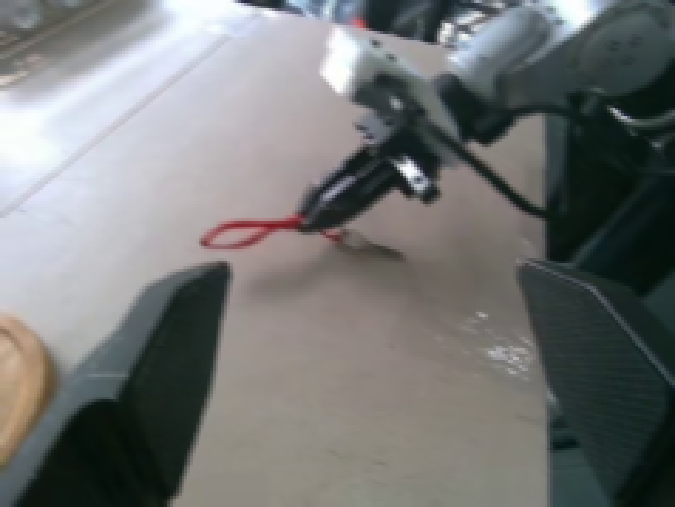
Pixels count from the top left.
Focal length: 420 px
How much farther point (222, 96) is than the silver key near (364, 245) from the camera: 0.129 metres.
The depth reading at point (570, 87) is 0.248 metres.
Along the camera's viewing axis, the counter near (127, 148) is 0.356 metres out.
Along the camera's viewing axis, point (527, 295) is 0.098 metres out.
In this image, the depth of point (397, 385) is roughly 0.228 metres.
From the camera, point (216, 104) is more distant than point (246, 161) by 0.060 metres.
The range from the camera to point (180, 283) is 0.077 metres.
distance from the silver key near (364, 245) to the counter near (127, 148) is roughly 0.226 metres
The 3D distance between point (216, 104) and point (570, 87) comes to 0.311 metres.
